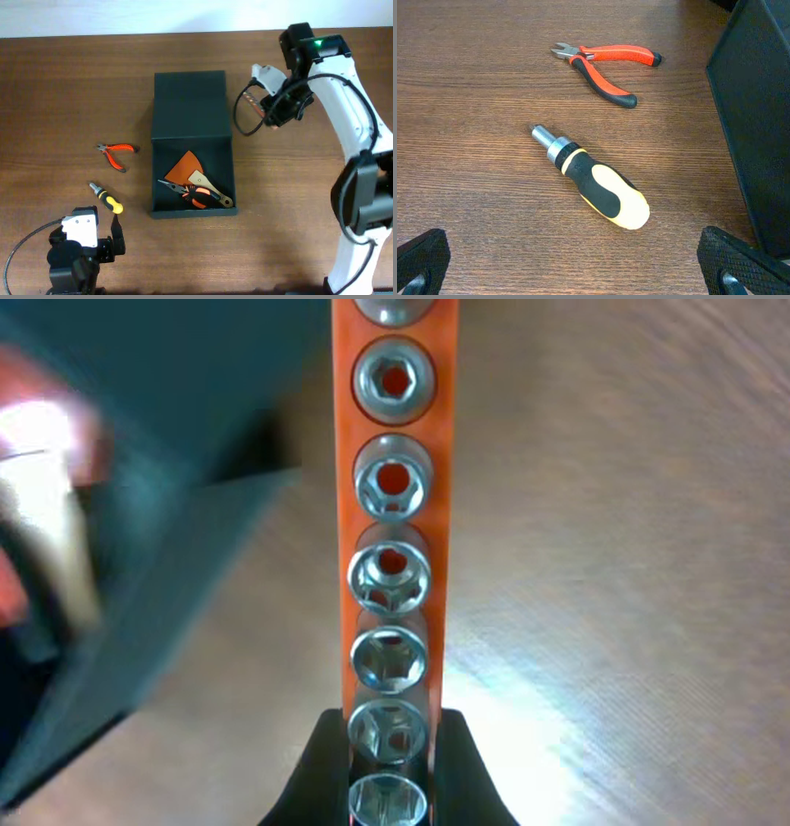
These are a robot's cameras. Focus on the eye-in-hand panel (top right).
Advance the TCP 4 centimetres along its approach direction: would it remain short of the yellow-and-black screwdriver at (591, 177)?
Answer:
Yes
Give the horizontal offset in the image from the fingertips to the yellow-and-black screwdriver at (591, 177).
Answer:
Right: 1.2 centimetres
